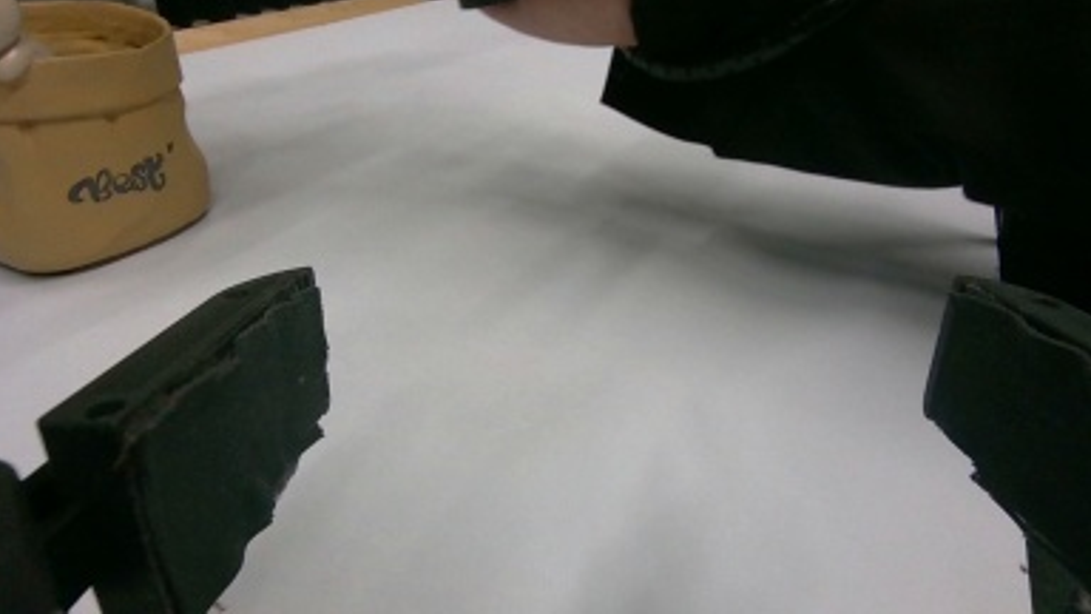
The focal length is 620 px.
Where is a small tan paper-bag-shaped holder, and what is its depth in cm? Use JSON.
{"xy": [83, 160], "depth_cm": 20.9}
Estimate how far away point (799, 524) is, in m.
0.19
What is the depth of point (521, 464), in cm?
18.9
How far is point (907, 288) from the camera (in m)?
0.30
